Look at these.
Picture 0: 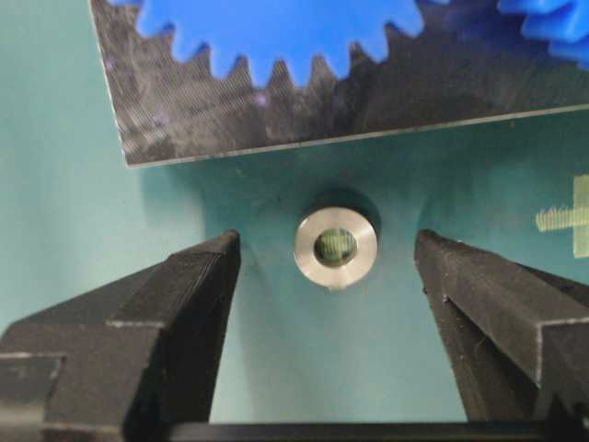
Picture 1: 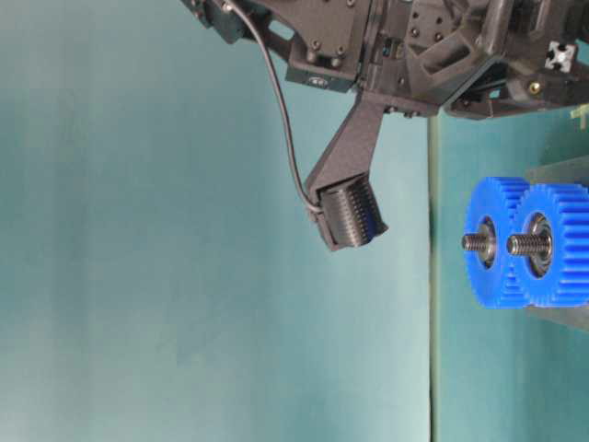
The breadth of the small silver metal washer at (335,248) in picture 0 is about 23 millimetres.
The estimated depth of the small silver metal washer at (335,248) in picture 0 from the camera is 169 millimetres.
